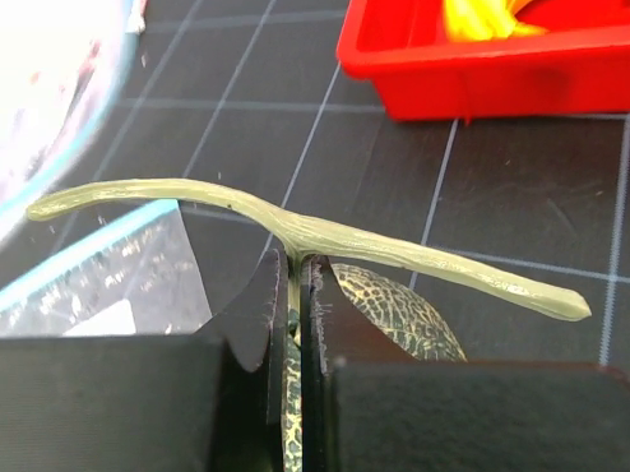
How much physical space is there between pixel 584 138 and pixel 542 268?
0.09 meters

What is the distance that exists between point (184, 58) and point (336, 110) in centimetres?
20.4

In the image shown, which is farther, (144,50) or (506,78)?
(144,50)

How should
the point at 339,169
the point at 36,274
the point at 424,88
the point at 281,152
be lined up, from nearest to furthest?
the point at 424,88 < the point at 339,169 < the point at 281,152 < the point at 36,274

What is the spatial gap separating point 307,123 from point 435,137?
10.6 cm

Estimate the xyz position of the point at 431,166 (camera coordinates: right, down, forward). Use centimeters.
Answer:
(7.9, -4.8, 34.0)

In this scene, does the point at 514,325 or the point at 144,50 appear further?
the point at 144,50

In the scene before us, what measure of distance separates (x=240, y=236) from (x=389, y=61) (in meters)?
0.17

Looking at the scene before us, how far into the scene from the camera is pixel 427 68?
284mm

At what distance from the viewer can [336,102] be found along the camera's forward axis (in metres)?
0.40

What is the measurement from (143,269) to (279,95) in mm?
185

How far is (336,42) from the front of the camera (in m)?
0.43

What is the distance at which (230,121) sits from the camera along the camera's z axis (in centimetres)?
43.3

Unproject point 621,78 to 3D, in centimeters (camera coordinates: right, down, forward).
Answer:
(17.1, -8.8, 27.4)

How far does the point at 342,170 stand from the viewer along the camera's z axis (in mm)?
366

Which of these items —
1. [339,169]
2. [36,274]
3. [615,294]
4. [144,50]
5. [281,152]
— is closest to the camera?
[615,294]

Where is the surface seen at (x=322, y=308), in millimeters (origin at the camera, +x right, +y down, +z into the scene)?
(1, 14, 102)

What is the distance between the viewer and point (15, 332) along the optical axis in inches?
16.13

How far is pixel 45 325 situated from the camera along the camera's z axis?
40.1cm

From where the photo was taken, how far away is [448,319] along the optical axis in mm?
290

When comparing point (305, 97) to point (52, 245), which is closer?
point (305, 97)

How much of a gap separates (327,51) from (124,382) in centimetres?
43.4

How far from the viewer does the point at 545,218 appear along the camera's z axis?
0.30m
